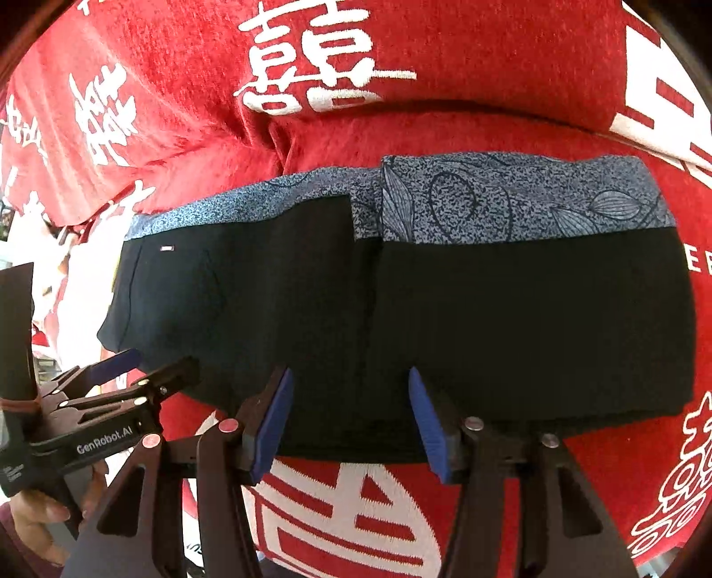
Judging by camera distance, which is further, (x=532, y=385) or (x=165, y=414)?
(x=165, y=414)

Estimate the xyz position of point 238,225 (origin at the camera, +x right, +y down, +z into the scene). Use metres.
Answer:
(-0.098, -0.068, 0.220)

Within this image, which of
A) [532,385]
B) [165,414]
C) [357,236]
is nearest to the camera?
[532,385]

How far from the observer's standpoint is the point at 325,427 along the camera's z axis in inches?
5.94

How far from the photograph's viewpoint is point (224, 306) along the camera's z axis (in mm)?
208

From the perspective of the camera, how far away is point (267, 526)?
17.1 cm

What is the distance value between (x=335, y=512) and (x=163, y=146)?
438 mm

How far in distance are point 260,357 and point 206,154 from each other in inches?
11.95

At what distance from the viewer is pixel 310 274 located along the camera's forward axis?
0.171 m

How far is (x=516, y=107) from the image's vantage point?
0.147 metres

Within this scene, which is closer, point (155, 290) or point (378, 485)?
point (378, 485)

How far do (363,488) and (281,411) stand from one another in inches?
3.69

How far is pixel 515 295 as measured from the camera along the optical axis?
11.8 centimetres

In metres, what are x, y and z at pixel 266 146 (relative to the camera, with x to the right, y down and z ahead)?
(-0.092, -0.172, 0.257)

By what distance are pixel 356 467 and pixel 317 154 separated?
27.0cm

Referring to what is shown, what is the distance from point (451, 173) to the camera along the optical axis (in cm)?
12.9

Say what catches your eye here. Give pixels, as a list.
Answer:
- blue-grey leaf-patterned band (438, 204)

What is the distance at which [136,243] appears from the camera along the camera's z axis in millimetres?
259
